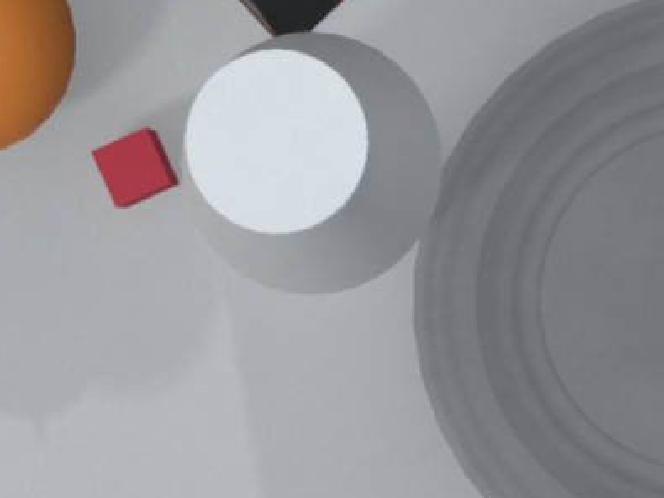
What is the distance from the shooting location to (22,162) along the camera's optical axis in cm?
47.1

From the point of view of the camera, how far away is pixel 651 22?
442mm

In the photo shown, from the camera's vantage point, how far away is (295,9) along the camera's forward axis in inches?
16.13

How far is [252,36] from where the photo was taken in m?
0.47

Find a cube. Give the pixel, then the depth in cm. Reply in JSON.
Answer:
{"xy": [135, 167], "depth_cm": 45.0}

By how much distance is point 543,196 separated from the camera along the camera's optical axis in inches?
17.94

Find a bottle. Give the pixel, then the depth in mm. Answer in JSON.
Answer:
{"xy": [310, 162], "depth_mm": 236}

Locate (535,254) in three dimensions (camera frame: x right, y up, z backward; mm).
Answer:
(65, -2, -458)

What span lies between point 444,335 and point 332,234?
6.38 inches

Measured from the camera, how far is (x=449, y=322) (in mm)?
449

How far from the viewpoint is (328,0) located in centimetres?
44.2

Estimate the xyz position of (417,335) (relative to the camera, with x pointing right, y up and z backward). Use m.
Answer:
(0.027, -0.027, -0.445)

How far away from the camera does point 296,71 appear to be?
0.23 meters
